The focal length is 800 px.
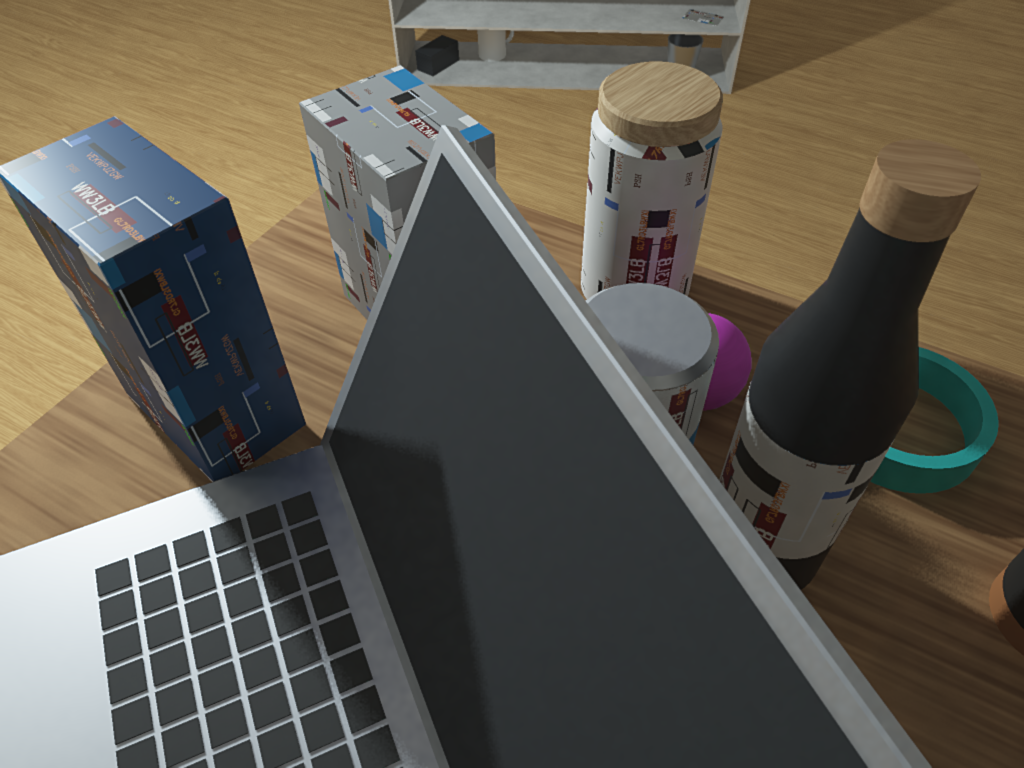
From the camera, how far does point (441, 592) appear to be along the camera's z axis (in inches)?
13.25

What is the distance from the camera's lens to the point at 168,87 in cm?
200.8

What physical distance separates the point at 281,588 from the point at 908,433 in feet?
1.178

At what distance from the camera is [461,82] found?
1.991m

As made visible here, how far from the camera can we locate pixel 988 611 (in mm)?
392

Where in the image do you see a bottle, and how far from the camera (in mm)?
[846,360], 282 mm

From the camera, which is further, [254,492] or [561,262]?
[561,262]

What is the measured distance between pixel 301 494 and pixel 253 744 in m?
0.127

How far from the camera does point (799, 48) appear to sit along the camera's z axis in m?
2.089

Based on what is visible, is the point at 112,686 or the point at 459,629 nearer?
the point at 459,629

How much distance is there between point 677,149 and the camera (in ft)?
1.398

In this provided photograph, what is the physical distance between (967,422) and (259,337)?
398 millimetres

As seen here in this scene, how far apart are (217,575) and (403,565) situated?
0.104 m

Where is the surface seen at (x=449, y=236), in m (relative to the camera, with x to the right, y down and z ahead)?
(-0.026, -0.062, 0.333)

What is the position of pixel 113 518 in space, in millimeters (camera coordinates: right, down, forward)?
(-211, 71, 421)

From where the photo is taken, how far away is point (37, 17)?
7.466ft

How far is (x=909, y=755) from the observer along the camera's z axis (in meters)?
0.174

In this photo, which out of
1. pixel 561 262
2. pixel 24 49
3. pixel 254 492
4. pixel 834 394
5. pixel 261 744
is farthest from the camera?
pixel 24 49
